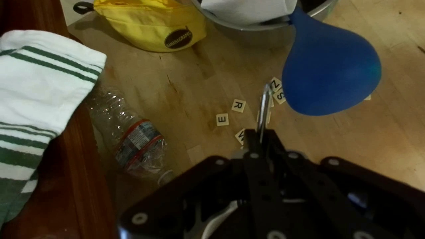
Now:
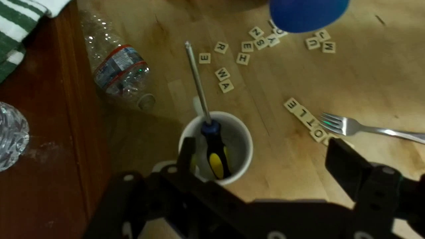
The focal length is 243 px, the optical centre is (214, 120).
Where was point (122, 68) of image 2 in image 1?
[139, 147]
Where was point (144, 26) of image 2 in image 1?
[158, 89]
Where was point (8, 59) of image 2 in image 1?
[22, 191]
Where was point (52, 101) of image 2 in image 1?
[67, 229]
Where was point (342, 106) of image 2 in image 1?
[387, 164]
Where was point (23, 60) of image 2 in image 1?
[37, 185]
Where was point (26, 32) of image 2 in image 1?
[33, 169]
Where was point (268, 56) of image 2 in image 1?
[291, 111]
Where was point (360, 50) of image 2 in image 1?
[402, 93]
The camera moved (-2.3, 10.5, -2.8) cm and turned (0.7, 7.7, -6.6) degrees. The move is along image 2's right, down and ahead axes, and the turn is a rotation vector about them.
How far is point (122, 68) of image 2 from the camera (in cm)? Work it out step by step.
Match in image 1: (139, 147)
Lens distortion: small
Corrected for the turn = (139, 147) rotated by (-0.7, -7.7, 6.6) degrees = (98, 140)
Parallax in y = 140 - 68 = 72 px
Pixels from centre = 140 - 120 = 20 px
Depth = (focal length × move down - pixels from centre × move ahead) / parallax = (243 × 10.5 - 20 × (-2.8)) / 72 = (2551.5 - (-56)) / 72 = 2607.5 / 72 = 36.2 cm
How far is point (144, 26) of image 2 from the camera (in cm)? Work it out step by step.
Match in image 1: (158, 89)
Lens distortion: small
Corrected for the turn = (158, 89) rotated by (-0.7, -7.7, 6.6) degrees = (126, 82)
Parallax in y = 82 - 26 = 56 px
Pixels from centre = 82 - 120 = -38 px
Depth = (focal length × move down - pixels from centre × move ahead) / parallax = (243 × 10.5 - (-38) × (-2.8)) / 56 = (2551.5 - 106.4) / 56 = 2445.1 / 56 = 43.7 cm
